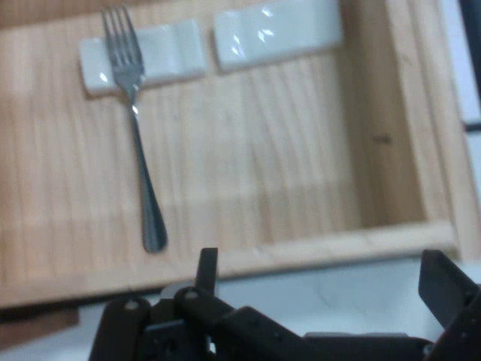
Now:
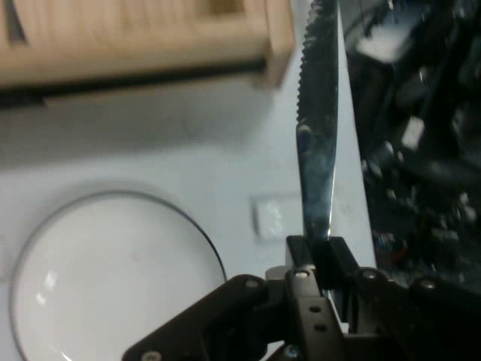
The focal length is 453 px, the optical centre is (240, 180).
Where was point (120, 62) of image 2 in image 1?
[280, 269]
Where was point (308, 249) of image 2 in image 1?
on the gripper
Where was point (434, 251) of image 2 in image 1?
out of view
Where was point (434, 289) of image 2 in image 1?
on the gripper
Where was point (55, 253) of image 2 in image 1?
out of view
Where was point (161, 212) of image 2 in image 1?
out of view
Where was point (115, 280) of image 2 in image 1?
out of view
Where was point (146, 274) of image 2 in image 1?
out of view
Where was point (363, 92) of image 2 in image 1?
hidden
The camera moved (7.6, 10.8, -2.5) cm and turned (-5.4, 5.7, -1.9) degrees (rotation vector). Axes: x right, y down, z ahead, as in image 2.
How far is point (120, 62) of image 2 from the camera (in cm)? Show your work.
In image 1: (280, 269)
Lens distortion: small
Without the rotation = (280, 269) rotated by (5.4, -5.7, 1.9) degrees = (232, 226)
Parallax in y = 226 − 62 = 164 px
Pixels from centre = 226 − 180 = 46 px
Depth = (focal length × move down − pixels from centre × move ahead) ÷ parallax = (453 × 10.8 − 46 × (-2.5)) ÷ 164 = (4892.4 − (-115)) ÷ 164 = 5007.4 ÷ 164 = 30.5 cm
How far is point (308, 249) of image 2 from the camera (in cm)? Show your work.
In image 1: it moves with the camera, so can't triangulate
Depth by eye ≈ 17.0 cm
